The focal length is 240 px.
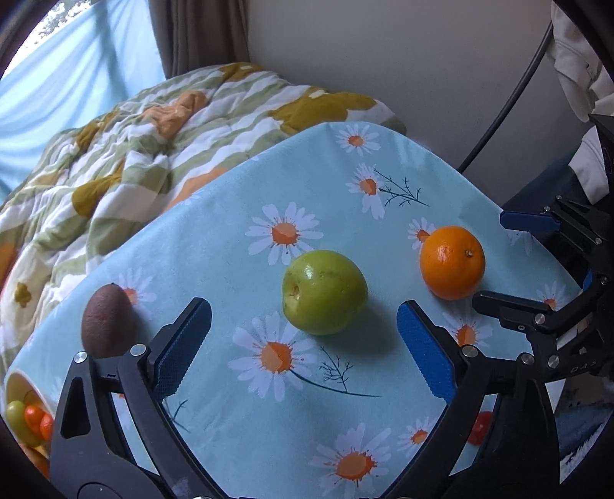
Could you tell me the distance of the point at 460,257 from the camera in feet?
0.472

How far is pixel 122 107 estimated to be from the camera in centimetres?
61.6

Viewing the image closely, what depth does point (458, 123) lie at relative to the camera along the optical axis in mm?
520

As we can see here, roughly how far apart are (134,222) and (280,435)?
420mm

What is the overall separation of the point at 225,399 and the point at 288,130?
0.484 m

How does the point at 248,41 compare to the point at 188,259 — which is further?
the point at 248,41

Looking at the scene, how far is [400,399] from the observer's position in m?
0.130

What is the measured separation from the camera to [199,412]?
4.62 inches

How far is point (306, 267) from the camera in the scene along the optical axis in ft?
0.440

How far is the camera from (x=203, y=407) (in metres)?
0.120

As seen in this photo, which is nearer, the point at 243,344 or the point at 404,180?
the point at 243,344

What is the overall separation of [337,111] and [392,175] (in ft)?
0.917

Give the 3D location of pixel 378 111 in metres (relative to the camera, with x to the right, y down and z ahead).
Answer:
(0.161, -0.270, 0.451)

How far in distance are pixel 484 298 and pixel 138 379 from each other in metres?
0.169

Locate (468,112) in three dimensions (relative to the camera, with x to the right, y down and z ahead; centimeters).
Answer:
(45.4, -34.0, 47.5)

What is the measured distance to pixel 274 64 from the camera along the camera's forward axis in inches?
35.35

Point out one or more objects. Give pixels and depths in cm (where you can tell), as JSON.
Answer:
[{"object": "green apple", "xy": [324, 292], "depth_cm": 12.6}, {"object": "black cable", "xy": [500, 116]}, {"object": "brown kiwi", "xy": [108, 326]}, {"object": "daisy tablecloth", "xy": [269, 422], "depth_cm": 12.0}, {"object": "cream bowl", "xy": [17, 384]}, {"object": "small red tomato", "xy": [480, 428]}]

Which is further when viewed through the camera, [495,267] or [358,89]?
[358,89]
